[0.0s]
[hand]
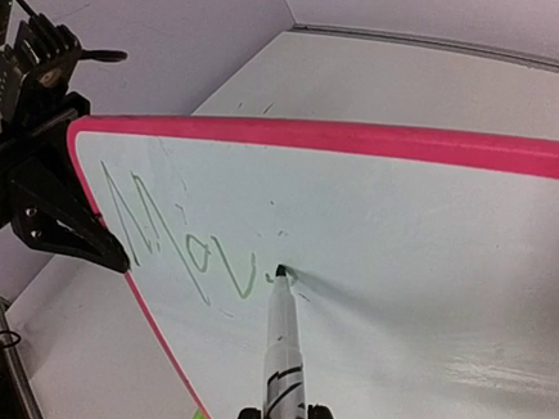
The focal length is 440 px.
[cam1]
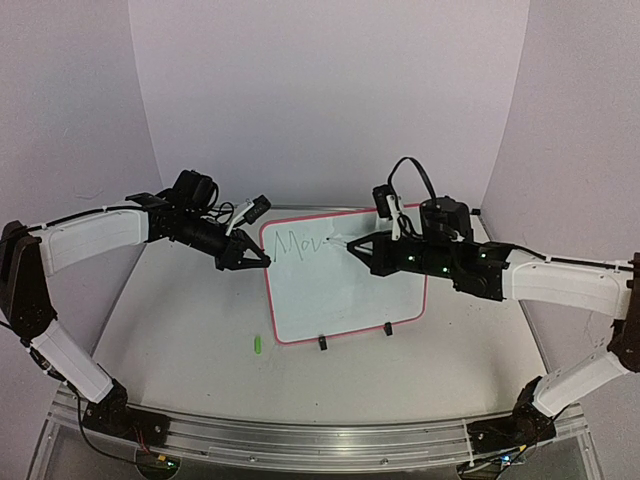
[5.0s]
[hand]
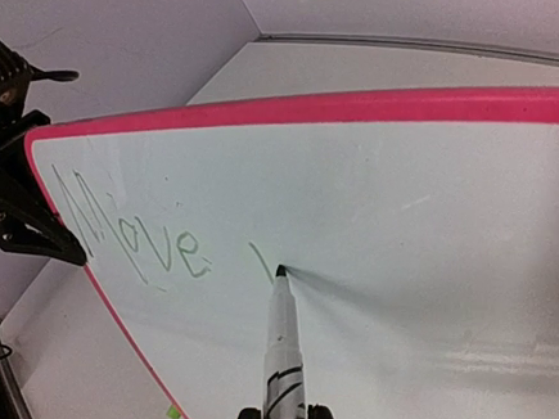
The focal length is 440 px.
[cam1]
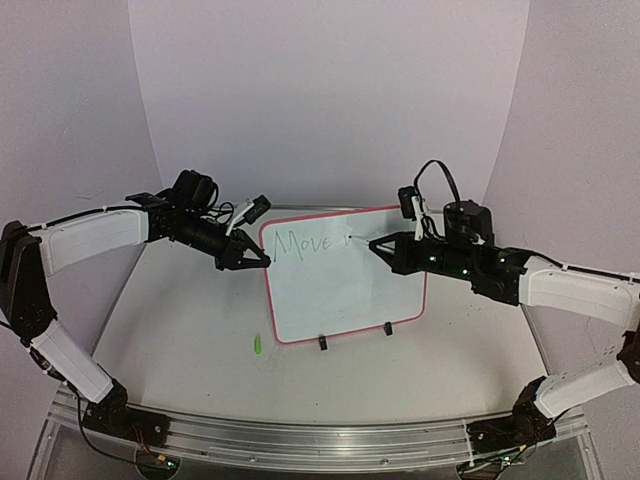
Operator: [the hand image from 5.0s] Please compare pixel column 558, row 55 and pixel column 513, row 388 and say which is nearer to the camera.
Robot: Pixel column 513, row 388 is closest.
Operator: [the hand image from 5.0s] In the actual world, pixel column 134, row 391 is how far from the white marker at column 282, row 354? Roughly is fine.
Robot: About 39 centimetres apart.
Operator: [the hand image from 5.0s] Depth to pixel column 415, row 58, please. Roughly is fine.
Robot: Pixel column 415, row 58 sits about 56 centimetres away.
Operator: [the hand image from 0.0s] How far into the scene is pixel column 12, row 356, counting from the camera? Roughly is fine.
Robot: Estimated at 52 centimetres.
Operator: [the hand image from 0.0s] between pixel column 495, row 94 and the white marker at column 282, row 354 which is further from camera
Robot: pixel column 495, row 94
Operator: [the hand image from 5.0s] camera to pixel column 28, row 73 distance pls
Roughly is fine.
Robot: It's roughly 20 centimetres from the lens.
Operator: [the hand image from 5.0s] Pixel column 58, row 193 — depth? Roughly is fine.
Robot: It's roughly 22 centimetres from the lens.
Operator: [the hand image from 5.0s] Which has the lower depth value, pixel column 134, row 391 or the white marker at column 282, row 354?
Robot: That would be the white marker at column 282, row 354.
